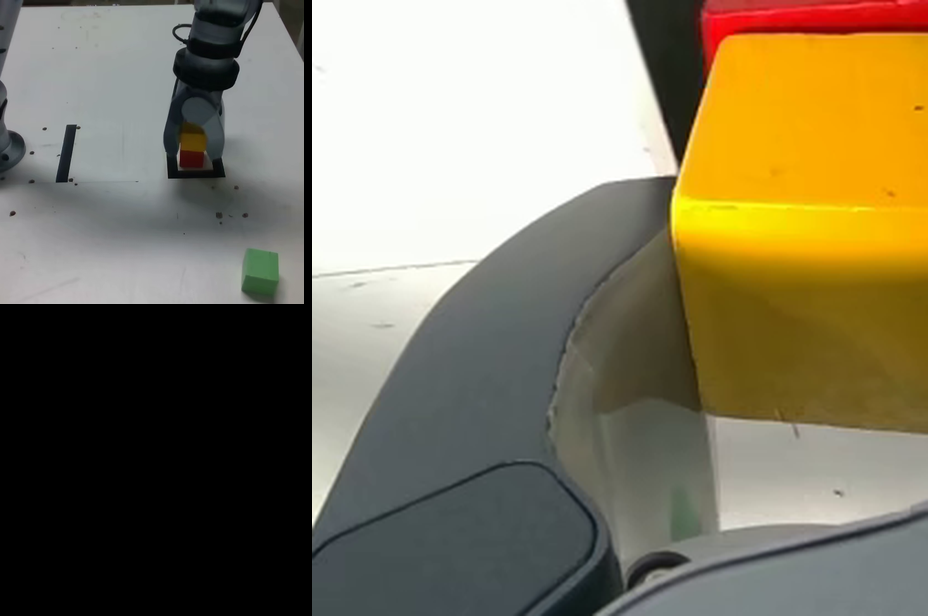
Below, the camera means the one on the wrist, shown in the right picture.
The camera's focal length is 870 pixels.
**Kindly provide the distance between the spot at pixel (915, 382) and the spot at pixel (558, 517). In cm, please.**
5

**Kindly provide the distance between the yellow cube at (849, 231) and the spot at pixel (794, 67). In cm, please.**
3

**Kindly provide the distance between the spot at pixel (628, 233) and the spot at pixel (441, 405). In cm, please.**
3

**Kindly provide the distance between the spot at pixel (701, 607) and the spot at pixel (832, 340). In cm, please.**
5

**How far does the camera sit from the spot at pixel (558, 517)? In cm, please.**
7

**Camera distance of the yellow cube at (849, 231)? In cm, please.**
9

